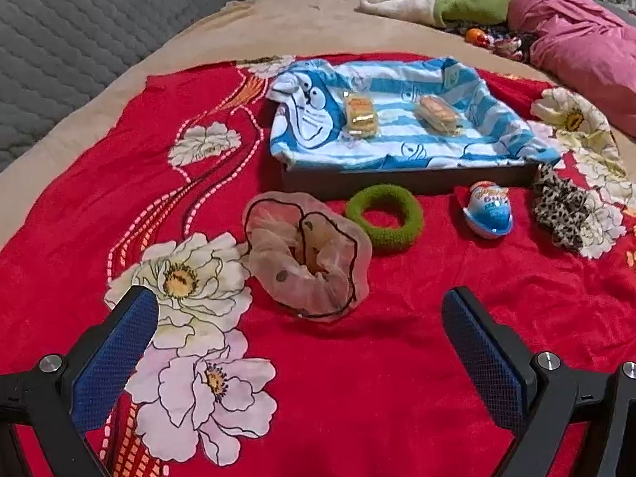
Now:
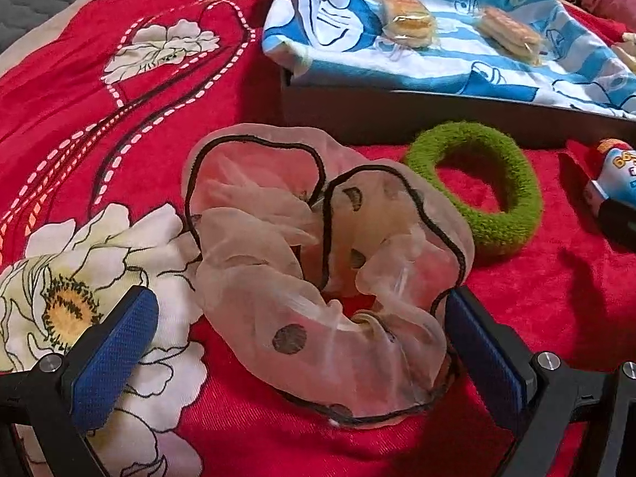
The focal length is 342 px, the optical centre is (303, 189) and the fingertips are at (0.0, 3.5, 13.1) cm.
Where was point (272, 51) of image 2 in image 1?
[275, 155]
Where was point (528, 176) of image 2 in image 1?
[414, 210]
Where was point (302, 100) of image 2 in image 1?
[294, 179]
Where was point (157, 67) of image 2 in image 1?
[205, 157]
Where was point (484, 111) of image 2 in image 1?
[396, 176]
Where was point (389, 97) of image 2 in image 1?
[339, 175]
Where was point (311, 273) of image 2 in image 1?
[297, 254]
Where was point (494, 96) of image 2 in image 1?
[400, 168]
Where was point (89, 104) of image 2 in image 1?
[165, 178]
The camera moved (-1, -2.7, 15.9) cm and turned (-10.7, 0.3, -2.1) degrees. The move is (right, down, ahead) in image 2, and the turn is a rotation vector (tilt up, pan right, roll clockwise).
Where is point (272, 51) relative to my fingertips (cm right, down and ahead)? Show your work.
Match in image 1: (275, 155)
Lens distortion: too large to triangulate
Estimated depth ≈ 15.7 cm
Right of the camera ≈ -1.5 cm
Down from the camera ≈ -6.8 cm
From the fingertips = (right, down, depth) - fingertips = (-1.5, -6.8, 15.7) - (0.0, 3.5, 13.1) = (-1.5, -10.3, 2.6) cm
If I closed now, would that point be between the fingertips? no
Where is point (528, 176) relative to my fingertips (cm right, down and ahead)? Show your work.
Match in image 1: (414, 210)
Lens distortion: too large to triangulate
Estimated depth ≈ 14.3 cm
Right of the camera ≈ 11.1 cm
Down from the camera ≈ -0.6 cm
From the fingertips = (right, down, depth) - fingertips = (11.1, -0.6, 14.3) - (0.0, 3.5, 13.1) = (11.1, -4.1, 1.2) cm
If I closed now, would that point be between the fingertips? no
